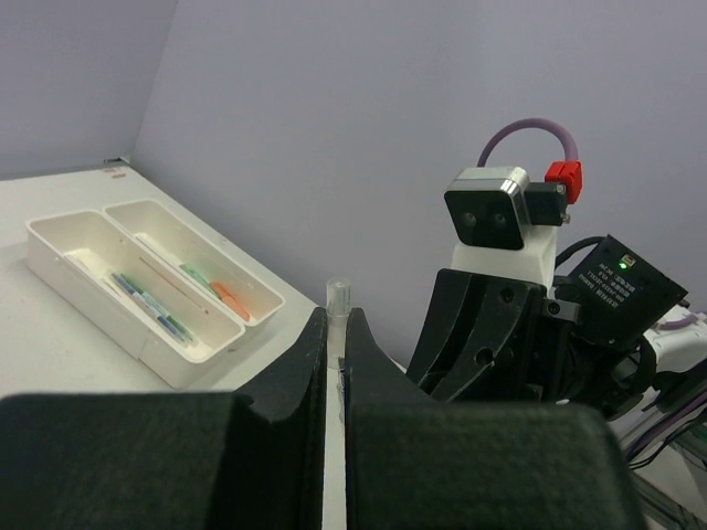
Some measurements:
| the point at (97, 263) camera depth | 572 millimeters |
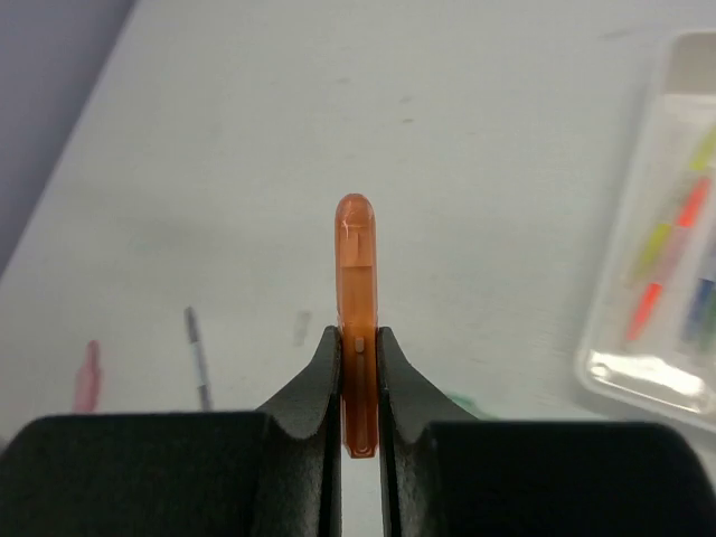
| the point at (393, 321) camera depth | 397 millimeters |
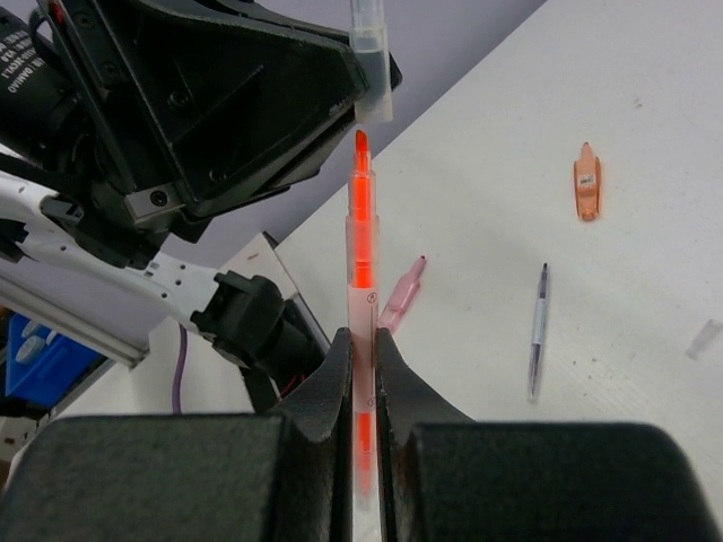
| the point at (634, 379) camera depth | 353 millimeters |
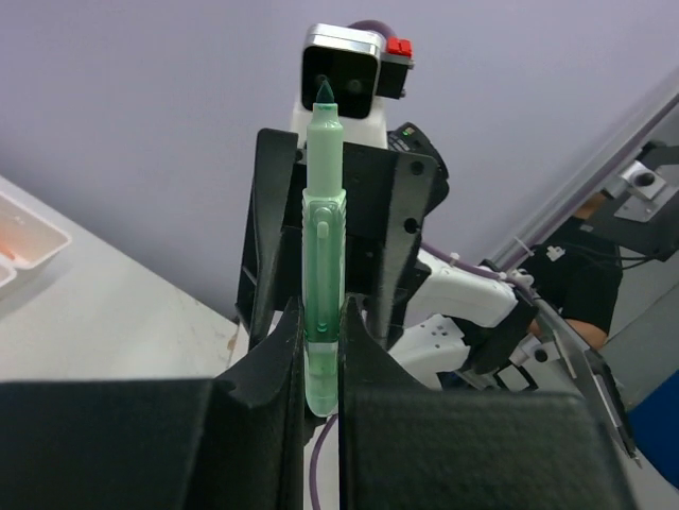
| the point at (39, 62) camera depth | 582 millimeters |
